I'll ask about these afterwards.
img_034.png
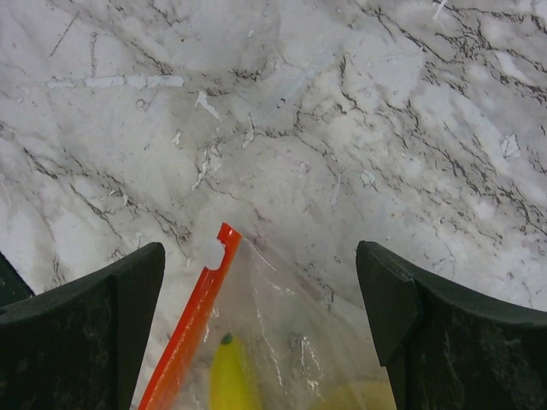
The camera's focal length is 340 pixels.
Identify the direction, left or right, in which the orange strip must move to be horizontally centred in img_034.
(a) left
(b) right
(b)
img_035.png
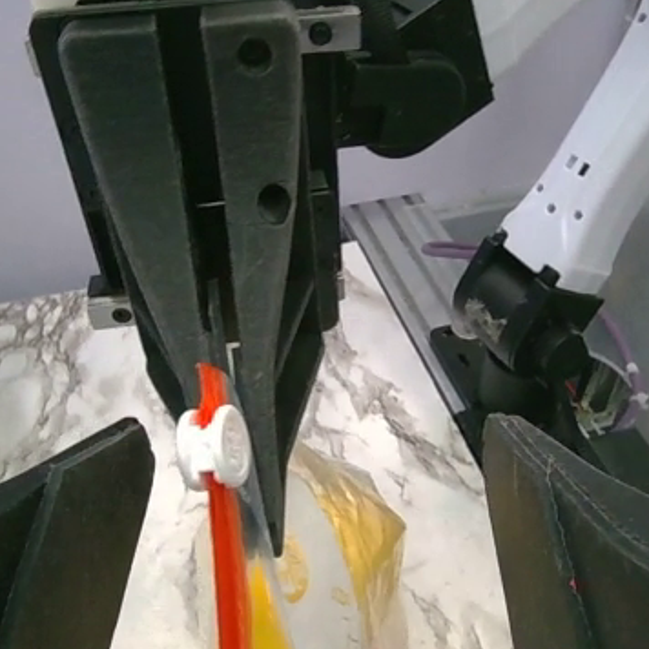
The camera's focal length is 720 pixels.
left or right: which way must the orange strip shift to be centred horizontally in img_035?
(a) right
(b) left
(a)
